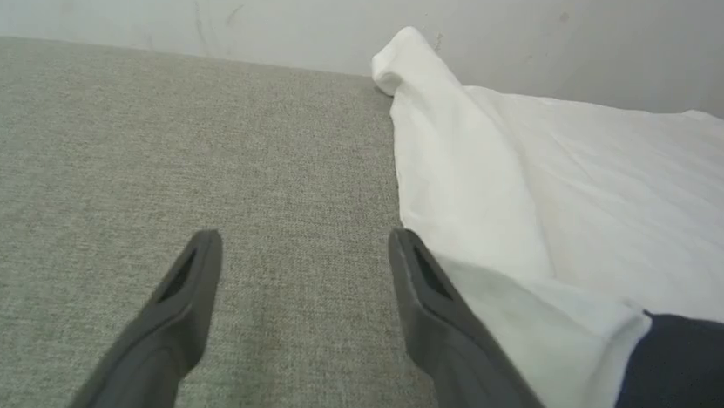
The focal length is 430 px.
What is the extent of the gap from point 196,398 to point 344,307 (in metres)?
0.053

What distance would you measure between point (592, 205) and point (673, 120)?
182 mm

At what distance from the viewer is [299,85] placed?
11.24 inches

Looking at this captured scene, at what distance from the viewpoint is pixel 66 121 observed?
0.209m

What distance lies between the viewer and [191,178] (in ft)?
0.612

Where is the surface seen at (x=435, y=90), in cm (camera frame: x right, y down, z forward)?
(4.0, -6.3, 24.1)

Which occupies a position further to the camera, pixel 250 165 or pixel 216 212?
pixel 250 165

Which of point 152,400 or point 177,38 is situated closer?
point 152,400

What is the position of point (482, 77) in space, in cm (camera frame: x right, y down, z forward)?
(13.8, -14.8, 50.6)

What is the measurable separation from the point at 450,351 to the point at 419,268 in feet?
0.064

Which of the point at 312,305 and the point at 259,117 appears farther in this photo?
the point at 259,117

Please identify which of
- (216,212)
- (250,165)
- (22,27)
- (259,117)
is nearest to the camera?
(216,212)

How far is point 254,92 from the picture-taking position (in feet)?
0.874

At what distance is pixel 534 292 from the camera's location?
0.419 ft

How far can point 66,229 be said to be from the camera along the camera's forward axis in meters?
0.152

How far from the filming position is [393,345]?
0.141m

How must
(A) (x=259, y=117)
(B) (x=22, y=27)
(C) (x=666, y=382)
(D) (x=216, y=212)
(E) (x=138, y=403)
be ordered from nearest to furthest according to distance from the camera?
(E) (x=138, y=403)
(C) (x=666, y=382)
(D) (x=216, y=212)
(A) (x=259, y=117)
(B) (x=22, y=27)

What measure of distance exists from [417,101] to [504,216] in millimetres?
105

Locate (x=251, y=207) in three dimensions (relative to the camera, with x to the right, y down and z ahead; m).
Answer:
(-0.047, 0.001, 0.178)

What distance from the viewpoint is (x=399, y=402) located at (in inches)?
5.05

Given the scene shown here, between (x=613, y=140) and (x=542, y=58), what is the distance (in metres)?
0.257

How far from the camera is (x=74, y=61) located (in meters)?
0.275

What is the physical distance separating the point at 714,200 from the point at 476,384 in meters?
0.245
